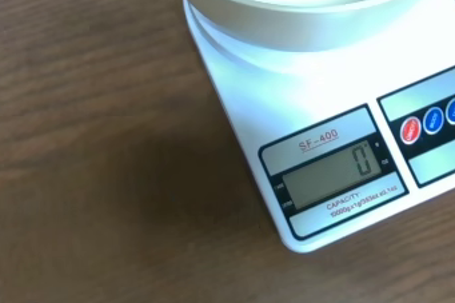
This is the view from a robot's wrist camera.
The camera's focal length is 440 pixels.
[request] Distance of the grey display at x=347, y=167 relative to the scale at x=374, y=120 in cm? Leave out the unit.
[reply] 3.1
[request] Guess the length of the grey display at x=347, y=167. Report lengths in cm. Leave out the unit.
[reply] 5.1
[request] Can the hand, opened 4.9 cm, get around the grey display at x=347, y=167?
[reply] Yes.
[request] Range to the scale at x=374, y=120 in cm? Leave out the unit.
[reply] 24.1
